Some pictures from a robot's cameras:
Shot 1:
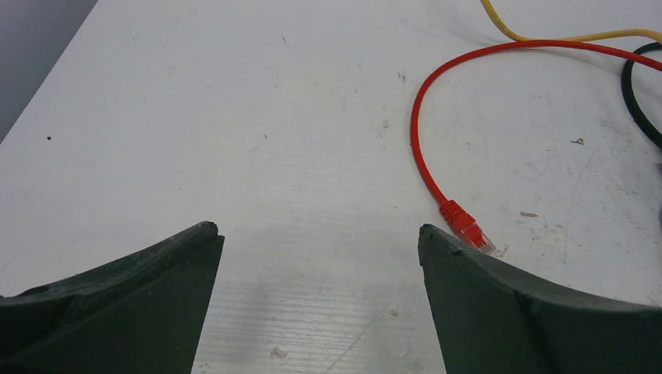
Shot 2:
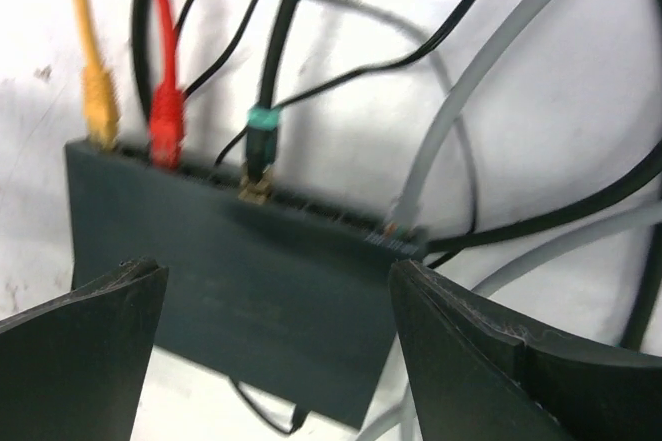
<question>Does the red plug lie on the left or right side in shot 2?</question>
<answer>left</answer>
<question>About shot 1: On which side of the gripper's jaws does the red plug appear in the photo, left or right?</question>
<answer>right</answer>
